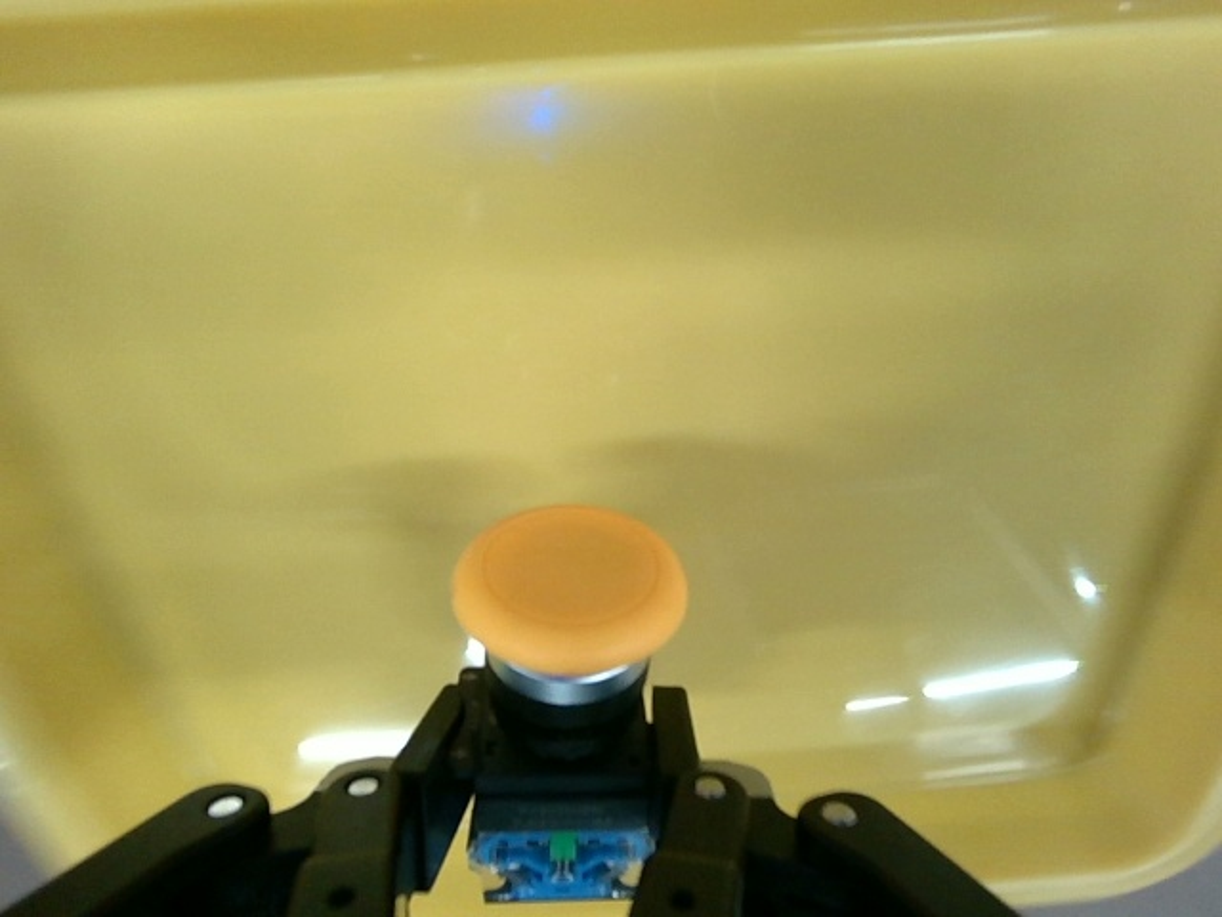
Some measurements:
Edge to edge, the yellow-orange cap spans 40 mm.
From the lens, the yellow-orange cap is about 126 mm away.
